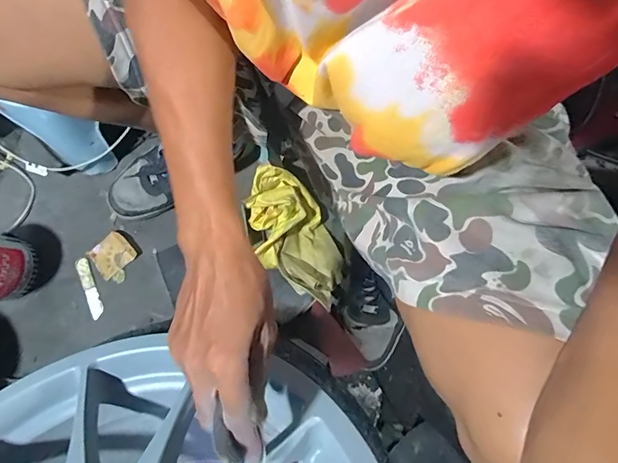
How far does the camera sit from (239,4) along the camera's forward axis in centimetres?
26.4

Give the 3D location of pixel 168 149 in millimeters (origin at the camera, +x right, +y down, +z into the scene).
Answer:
(-111, -65, 309)

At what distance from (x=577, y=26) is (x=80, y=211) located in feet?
2.363

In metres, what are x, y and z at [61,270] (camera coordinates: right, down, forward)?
(-0.414, 0.062, 0.664)

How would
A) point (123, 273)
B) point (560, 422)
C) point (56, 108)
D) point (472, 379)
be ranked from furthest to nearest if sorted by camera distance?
1. point (123, 273)
2. point (56, 108)
3. point (472, 379)
4. point (560, 422)

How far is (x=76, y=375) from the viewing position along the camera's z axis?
438mm

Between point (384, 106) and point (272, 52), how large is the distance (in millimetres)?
120

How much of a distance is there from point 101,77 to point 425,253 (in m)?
0.362

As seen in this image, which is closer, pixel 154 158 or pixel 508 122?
pixel 508 122

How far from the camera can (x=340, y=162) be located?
435 mm

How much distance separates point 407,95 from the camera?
0.240 meters

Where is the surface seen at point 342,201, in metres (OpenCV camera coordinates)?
(0.037, -0.037, 0.467)

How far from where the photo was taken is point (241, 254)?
305mm

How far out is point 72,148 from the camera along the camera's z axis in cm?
60.1

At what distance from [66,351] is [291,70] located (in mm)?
573

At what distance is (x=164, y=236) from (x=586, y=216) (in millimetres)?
581

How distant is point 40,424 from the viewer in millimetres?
428

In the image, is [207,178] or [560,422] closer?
[560,422]

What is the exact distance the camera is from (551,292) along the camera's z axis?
25.5 centimetres

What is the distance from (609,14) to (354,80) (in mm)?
136

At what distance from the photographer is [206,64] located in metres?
0.304

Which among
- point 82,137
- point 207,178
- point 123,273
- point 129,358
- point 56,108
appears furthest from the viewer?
point 123,273

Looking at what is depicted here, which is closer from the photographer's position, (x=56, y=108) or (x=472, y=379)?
(x=472, y=379)
